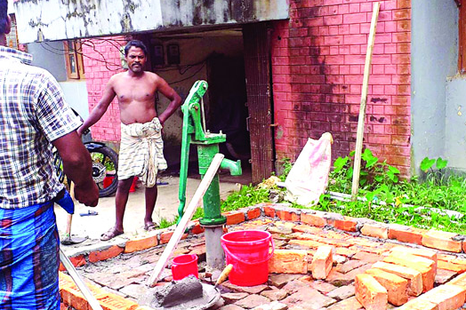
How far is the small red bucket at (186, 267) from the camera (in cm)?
413.7
